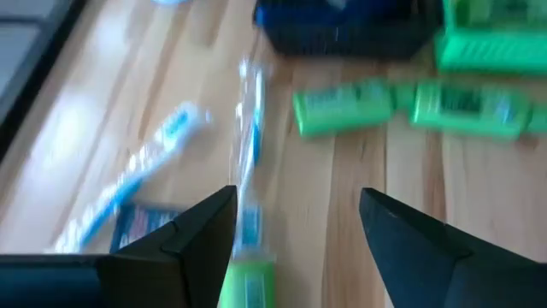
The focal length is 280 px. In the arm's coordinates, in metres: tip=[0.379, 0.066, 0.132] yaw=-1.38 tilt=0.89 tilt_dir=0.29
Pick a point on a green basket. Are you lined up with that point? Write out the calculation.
Green basket: at (492, 38)
Spot straight below the gripper: (307, 257)
Offset right in the picture ≈ 0.144 m
Offset up in the picture ≈ 0.136 m
Picture right, in the arm's axes = (cos(yaw), sin(yaw)) = (cos(-1.38), sin(-1.38)) = (0.190, -0.982)
Picture up, in the arm's axes = (-sin(yaw), cos(yaw)) = (0.982, 0.190)
Move = offset right × picture right + offset up × picture up = 0.144 × (0.190, -0.982) + 0.136 × (0.982, 0.190) = (0.161, -0.116) m
Goal = tip + move = (0.379, 0.066) + (0.161, -0.116) = (0.540, -0.050) m
Distance to move = √(0.161² + (-0.116)²) = 0.198 m
Lined up (within 0.02 m)? 0.198 ≥ 0.02, so no
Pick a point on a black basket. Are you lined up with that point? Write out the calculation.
Black basket: at (386, 33)
Spot straight below the gripper: (307, 257)
Offset right in the picture ≈ 0.074 m
Offset up in the picture ≈ 0.156 m
Picture right, in the arm's axes = (cos(yaw), sin(yaw)) = (cos(-1.38), sin(-1.38)) = (0.190, -0.982)
Picture up, in the arm's axes = (-sin(yaw), cos(yaw)) = (0.982, 0.190)
Move = offset right × picture right + offset up × picture up = 0.074 × (0.190, -0.982) + 0.156 × (0.982, 0.190) = (0.167, -0.043) m
Goal = tip + move = (0.379, 0.066) + (0.167, -0.043) = (0.546, 0.023) m
Distance to move = √(0.167² + (-0.043)²) = 0.172 m
Lined up (within 0.02 m)? 0.172 ≥ 0.02, so no
